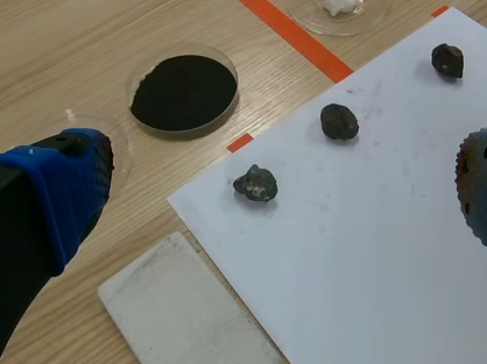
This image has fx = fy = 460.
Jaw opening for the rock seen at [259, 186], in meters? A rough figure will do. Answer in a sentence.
To fit around the rock seen at [259, 186], the fingers should spread 0.02 meters.

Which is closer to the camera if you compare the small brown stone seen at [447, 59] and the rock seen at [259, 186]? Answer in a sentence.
Between the small brown stone seen at [447, 59] and the rock seen at [259, 186], the one that comes first in depth is the rock.

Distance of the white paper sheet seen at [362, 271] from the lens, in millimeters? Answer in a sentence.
The z-distance from the camera to the white paper sheet seen at [362, 271] is 280 millimeters.

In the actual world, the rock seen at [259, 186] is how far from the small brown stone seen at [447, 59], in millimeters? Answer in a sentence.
The direct distance between the rock seen at [259, 186] and the small brown stone seen at [447, 59] works out to 179 millimeters.

